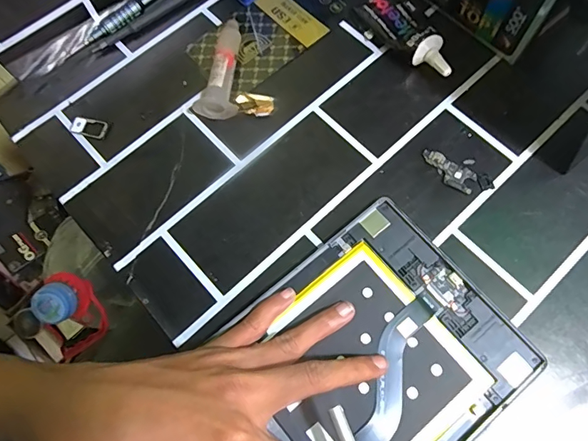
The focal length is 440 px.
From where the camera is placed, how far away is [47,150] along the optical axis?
0.35 m

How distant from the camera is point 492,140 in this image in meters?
0.33

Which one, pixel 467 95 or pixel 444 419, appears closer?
pixel 444 419

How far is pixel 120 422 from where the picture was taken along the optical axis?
0.21 m

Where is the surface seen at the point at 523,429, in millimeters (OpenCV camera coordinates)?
(137, 125, 261)

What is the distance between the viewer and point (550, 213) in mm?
311

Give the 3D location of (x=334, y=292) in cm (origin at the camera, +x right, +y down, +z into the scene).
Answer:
(2.7, 4.9, 29.4)

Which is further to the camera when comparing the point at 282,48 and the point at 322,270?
the point at 282,48

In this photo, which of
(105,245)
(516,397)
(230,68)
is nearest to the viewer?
(516,397)

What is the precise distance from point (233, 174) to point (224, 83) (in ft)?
0.23

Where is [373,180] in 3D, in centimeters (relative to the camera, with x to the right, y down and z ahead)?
(5.9, -3.0, 32.4)

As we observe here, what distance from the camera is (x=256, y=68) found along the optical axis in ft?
1.19

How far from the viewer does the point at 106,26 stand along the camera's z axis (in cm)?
36.7

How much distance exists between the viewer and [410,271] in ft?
0.98

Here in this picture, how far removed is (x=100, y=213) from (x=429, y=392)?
0.26 m

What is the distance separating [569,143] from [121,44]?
36.6 cm

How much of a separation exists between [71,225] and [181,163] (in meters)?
0.55

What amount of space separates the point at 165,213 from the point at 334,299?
0.14 m

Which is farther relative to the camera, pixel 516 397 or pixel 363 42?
pixel 363 42

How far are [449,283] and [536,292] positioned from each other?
0.06m

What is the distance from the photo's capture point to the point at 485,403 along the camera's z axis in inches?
10.51

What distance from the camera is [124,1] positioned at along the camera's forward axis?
0.37 meters

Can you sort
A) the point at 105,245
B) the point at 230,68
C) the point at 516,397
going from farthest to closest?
1. the point at 230,68
2. the point at 105,245
3. the point at 516,397
